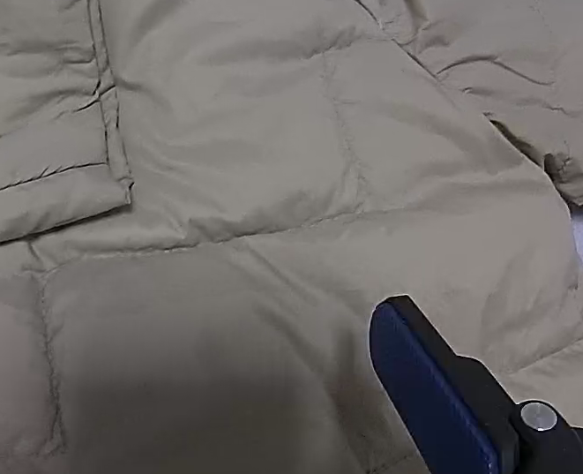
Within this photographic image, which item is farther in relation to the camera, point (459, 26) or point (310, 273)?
point (459, 26)

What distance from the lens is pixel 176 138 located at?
15.3cm

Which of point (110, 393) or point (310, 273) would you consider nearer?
point (110, 393)

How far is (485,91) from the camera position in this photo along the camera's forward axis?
179 millimetres

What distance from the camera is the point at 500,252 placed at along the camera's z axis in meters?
0.174

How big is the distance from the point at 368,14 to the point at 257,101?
0.054m

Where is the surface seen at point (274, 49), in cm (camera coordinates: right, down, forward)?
(-0.4, -5.7, 16.3)

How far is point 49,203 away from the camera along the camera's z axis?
0.137 meters

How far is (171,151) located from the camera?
0.499 ft

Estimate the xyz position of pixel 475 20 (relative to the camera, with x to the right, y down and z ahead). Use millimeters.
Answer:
(73, -76, 186)

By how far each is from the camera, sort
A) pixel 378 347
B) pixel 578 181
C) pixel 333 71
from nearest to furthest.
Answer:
1. pixel 378 347
2. pixel 333 71
3. pixel 578 181

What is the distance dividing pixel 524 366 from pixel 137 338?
127 mm

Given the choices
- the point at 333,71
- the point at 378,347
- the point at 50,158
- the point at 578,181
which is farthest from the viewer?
the point at 578,181

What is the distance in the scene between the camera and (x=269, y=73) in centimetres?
16.1

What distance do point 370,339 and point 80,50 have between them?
0.115 m

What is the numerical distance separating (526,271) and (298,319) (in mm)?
85

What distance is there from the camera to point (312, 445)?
140 millimetres

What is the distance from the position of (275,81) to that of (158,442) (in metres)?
0.108

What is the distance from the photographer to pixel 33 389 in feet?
0.415

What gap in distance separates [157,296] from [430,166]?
9.0 cm

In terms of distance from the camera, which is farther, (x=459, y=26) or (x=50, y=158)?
(x=459, y=26)

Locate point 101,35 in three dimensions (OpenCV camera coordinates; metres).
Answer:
(-0.057, -0.062, 0.152)

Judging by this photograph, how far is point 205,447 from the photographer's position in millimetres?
132
